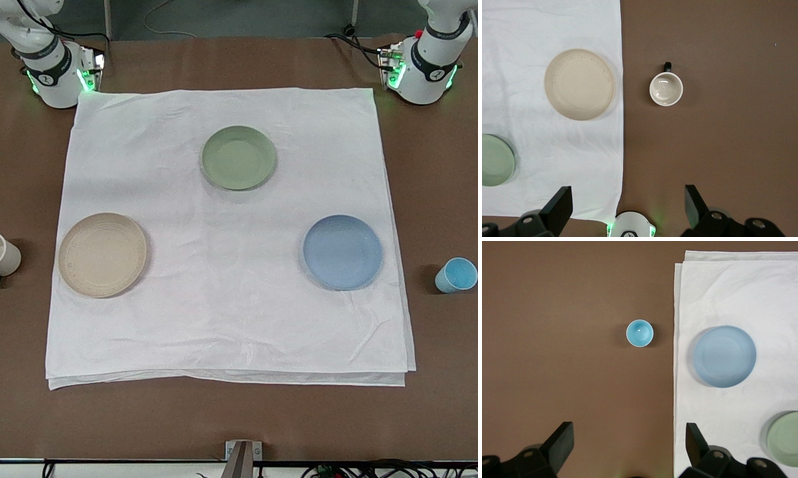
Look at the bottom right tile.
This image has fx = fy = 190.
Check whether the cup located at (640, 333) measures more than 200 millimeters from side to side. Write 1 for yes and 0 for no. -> 0
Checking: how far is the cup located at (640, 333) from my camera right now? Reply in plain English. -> Seen from the camera, the cup located at (640, 333) lies at a depth of 61.2 centimeters.
